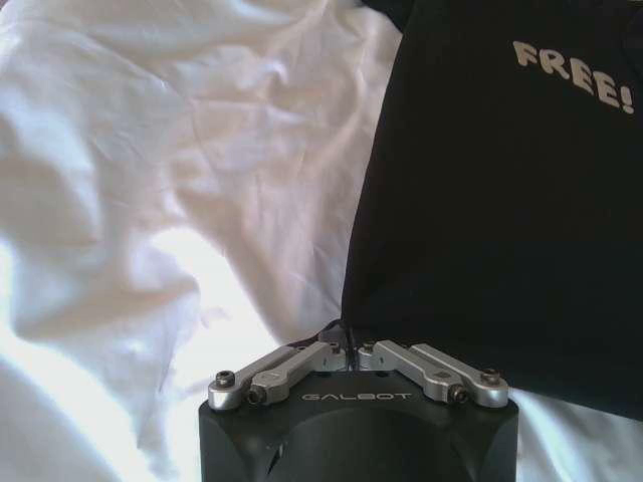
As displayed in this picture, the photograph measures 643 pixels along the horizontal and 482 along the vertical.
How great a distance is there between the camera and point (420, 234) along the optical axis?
13.18 inches

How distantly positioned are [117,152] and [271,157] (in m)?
0.118

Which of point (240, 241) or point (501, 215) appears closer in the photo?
point (240, 241)

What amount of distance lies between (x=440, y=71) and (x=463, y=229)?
0.600 feet

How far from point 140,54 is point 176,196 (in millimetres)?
137

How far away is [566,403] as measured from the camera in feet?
0.960

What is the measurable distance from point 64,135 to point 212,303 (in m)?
0.164

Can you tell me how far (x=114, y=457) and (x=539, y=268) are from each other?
0.351 meters

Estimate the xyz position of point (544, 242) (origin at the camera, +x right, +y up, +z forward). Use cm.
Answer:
(20.2, 0.4, 35.9)

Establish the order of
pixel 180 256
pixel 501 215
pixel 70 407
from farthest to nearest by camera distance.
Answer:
pixel 501 215, pixel 180 256, pixel 70 407

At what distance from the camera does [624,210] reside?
393 millimetres

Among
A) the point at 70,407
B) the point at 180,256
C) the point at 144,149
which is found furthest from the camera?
the point at 144,149

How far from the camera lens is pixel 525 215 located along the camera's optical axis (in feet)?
1.203

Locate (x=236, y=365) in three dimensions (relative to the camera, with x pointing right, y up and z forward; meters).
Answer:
(-0.055, -0.076, 0.254)

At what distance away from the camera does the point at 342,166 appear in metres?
0.348

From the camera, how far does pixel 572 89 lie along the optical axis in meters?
0.455

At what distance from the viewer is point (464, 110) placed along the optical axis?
0.400 meters

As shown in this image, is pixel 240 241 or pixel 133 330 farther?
pixel 240 241

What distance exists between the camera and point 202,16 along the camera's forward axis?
38.2 cm

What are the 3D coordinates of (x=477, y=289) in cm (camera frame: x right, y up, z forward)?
(12.8, -3.6, 32.7)

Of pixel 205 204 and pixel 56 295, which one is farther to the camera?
pixel 205 204

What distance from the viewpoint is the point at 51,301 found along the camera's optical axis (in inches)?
9.64

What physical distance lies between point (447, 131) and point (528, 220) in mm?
114
